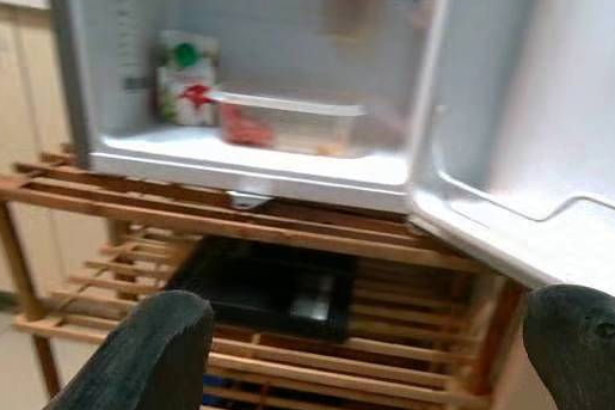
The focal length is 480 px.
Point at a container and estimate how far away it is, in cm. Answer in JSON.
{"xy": [284, 121], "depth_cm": 56.6}
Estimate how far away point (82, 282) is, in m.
0.714
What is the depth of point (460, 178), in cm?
39.4
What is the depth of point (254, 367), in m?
0.592
